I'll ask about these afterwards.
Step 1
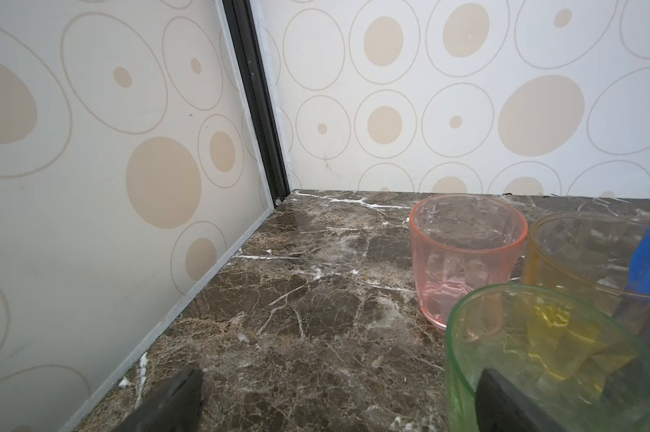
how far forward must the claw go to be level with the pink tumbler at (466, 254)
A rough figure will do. 97 mm
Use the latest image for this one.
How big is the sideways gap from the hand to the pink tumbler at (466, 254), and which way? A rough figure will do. right: 88 mm
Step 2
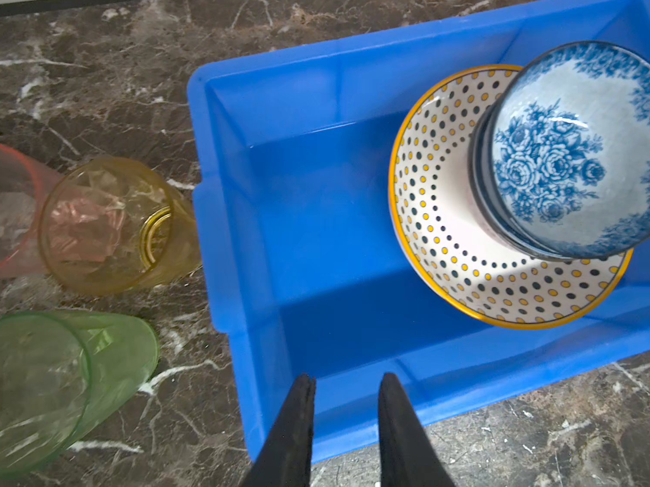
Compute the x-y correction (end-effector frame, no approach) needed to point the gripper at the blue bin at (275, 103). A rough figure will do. left: 53 mm, up: 66 mm
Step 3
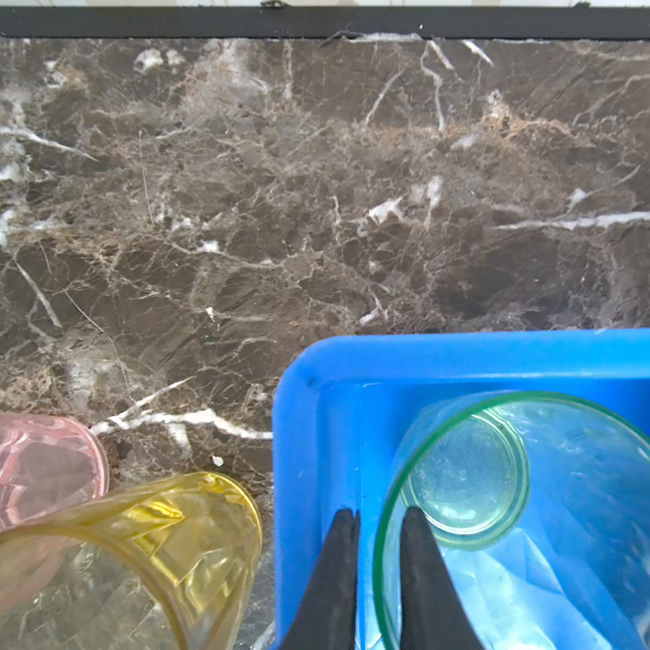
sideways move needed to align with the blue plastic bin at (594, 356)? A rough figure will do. right: 56 mm
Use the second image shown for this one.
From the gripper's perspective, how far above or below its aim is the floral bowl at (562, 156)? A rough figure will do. up: 35 mm
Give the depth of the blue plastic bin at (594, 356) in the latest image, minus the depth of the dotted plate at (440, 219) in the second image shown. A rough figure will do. -158 mm
